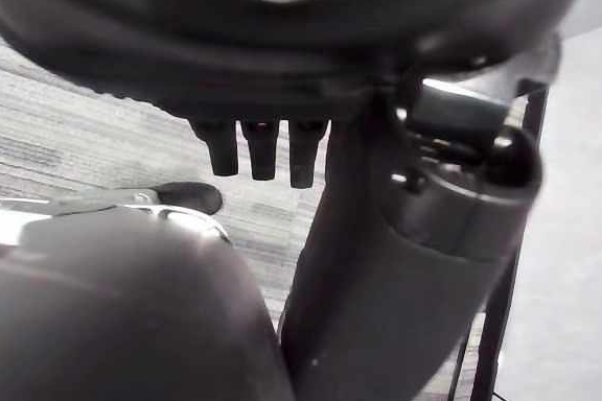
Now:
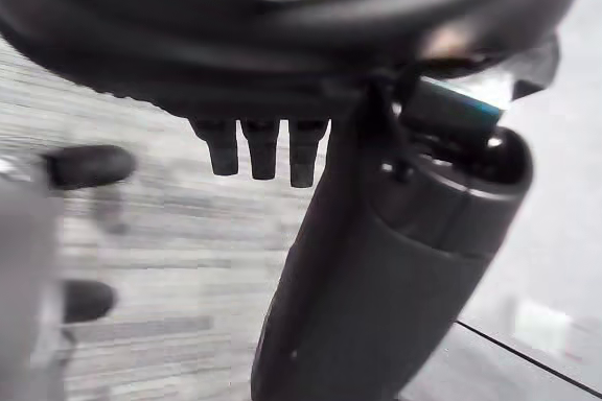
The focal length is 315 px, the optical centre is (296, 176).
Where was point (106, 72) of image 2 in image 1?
on the gripper
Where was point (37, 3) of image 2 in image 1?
on the gripper
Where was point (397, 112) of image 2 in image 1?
on the gripper
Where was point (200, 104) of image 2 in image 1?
on the gripper
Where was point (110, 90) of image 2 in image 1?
on the gripper
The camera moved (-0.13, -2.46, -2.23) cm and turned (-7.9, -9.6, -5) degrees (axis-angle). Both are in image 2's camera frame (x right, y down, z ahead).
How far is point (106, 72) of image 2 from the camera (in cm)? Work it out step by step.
Same point in image 1: it moves with the camera, so can't triangulate
Depth by eye ≈ 5.0 cm
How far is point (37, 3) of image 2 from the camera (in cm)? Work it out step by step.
Same point in image 1: it moves with the camera, so can't triangulate
Depth by eye ≈ 4.7 cm
